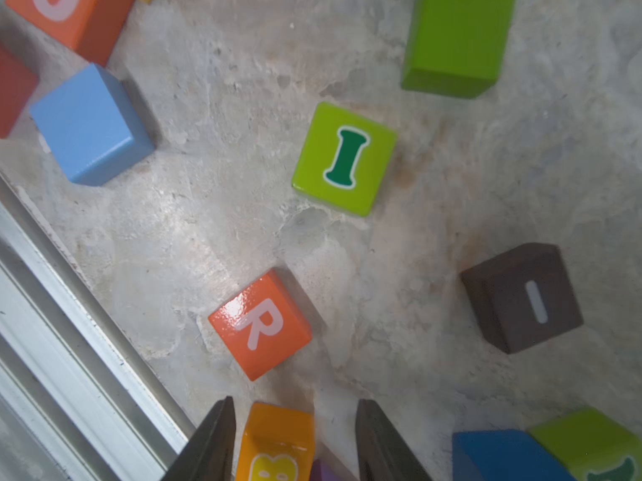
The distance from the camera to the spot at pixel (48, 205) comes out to 11cm.
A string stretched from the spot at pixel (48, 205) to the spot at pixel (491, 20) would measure 18cm.
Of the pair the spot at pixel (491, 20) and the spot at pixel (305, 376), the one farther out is the spot at pixel (305, 376).
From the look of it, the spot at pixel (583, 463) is 11cm from the camera.
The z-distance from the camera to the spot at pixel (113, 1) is 10cm.
